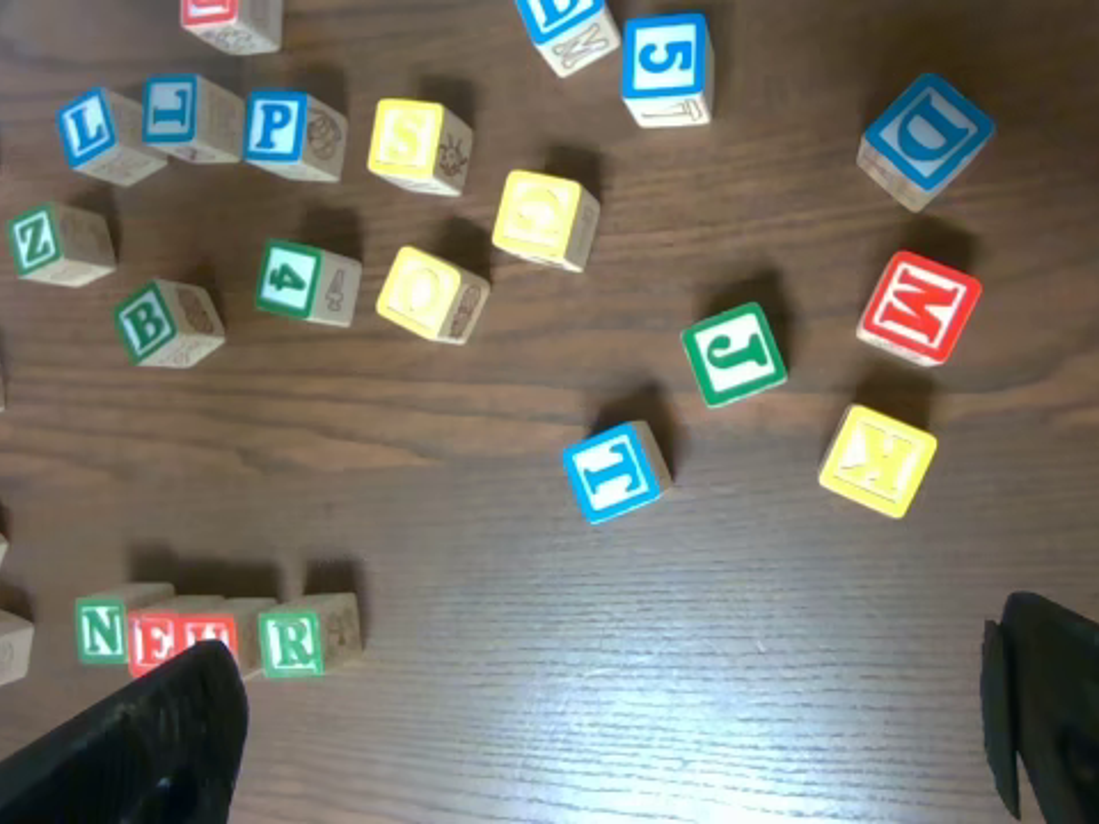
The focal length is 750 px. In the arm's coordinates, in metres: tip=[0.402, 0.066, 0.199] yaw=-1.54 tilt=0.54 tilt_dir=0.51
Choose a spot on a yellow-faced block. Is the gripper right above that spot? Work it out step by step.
Yellow-faced block: at (882, 449)
Where the gripper would land: (733, 520)
Error right in the image: about 0.053 m
Error up in the image: about 0.028 m
Image right, in the arm's axes = (cos(yaw), sin(yaw)) = (cos(-1.54), sin(-1.54)) = (0.031, -1.000)
Image up, in the arm's axes = (-sin(yaw), cos(yaw)) = (1.000, 0.031)
Move = error right * image right + error up * image up = 0.053 * (0.031, -1.000) + 0.028 * (1.000, 0.031) = (0.030, -0.052) m
New position = tip + move = (0.402, 0.066) + (0.030, -0.052) = (0.432, 0.014) m
Length of the move = sqrt(0.030^2 + (-0.052)^2) = 0.060 m
Lined up (within 0.02 m)? 0.060 >= 0.02, so no
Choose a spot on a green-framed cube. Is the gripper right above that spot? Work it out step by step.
Green-framed cube: at (307, 275)
Where the gripper would land: (733, 520)
Error right in the image: about -0.172 m
Error up in the image: about 0.098 m
Image right, in the arm's axes = (cos(yaw), sin(yaw)) = (cos(-1.54), sin(-1.54)) = (0.031, -1.000)
Image up, in the arm's axes = (-sin(yaw), cos(yaw)) = (1.000, 0.031)
Move = error right * image right + error up * image up = -0.172 * (0.031, -1.000) + 0.098 * (1.000, 0.031) = (0.093, 0.175) m
New position = tip + move = (0.402, 0.066) + (0.093, 0.175) = (0.495, 0.241) m
Length of the move = sqrt(0.093^2 + 0.175^2) = 0.198 m
Lined up (within 0.02 m)? 0.198 >= 0.02, so no
